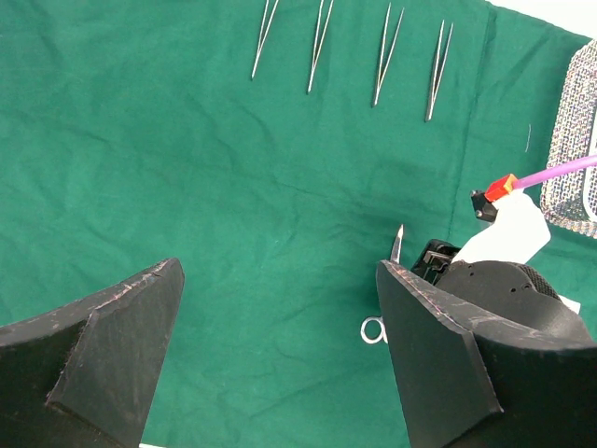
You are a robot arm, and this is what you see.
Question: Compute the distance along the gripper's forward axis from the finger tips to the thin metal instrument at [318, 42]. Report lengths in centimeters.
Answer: 35.3

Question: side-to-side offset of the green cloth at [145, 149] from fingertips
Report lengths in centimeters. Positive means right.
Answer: -15.1

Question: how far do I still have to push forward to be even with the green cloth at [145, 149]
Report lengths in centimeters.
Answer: 22.6

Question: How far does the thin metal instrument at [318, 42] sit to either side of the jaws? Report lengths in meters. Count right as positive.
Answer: +0.034

